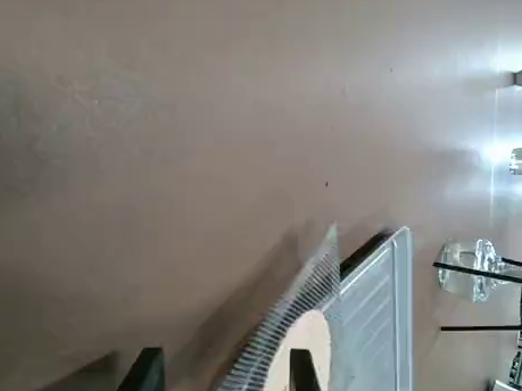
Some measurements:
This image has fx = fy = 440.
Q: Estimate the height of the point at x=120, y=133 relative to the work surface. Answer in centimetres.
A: Its height is 0.0 cm.
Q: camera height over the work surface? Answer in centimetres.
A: The camera is at 12.6 cm.
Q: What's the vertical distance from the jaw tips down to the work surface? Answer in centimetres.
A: I'd estimate 3.2 cm.
